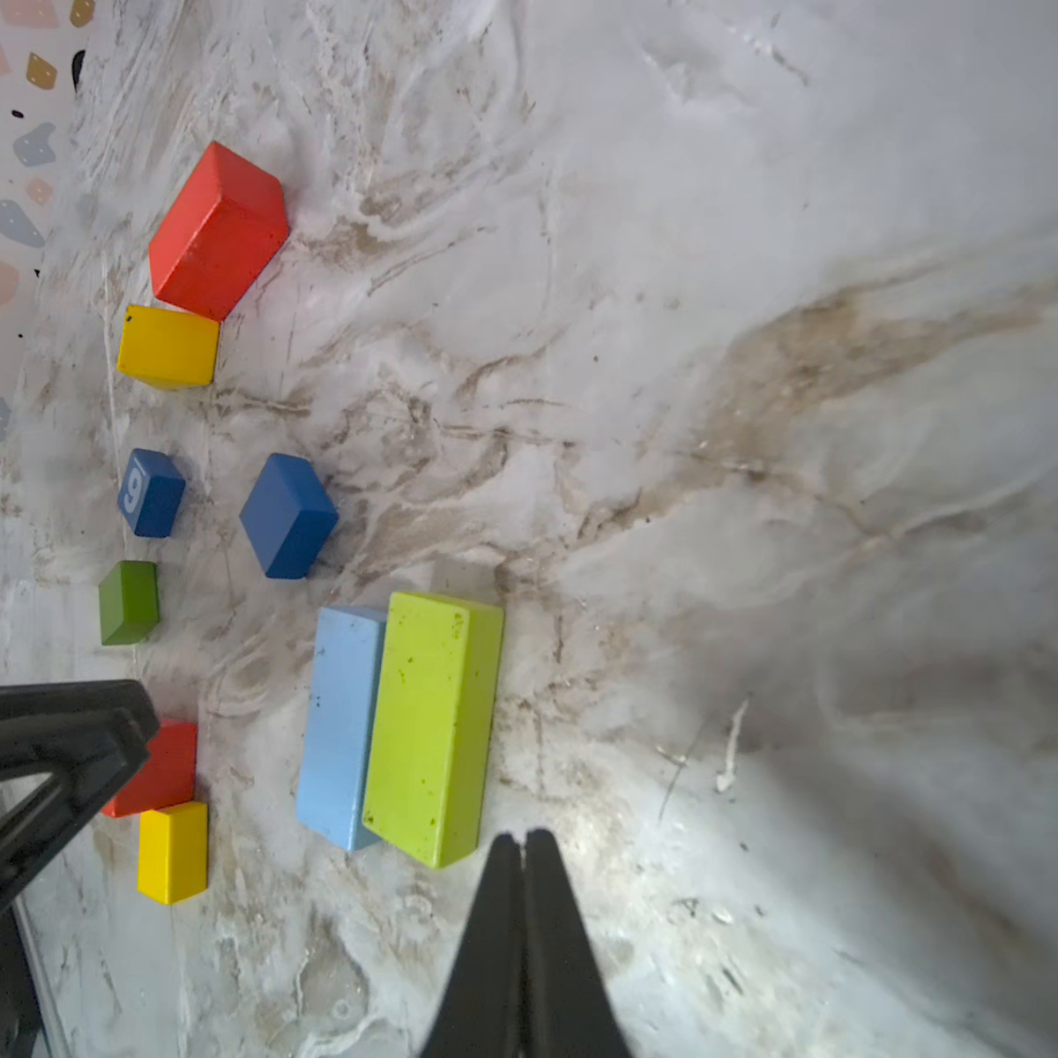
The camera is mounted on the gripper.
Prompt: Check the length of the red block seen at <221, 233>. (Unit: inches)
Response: 2.6 in.

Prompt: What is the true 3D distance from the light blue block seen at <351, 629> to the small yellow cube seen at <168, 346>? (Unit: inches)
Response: 7.2 in.

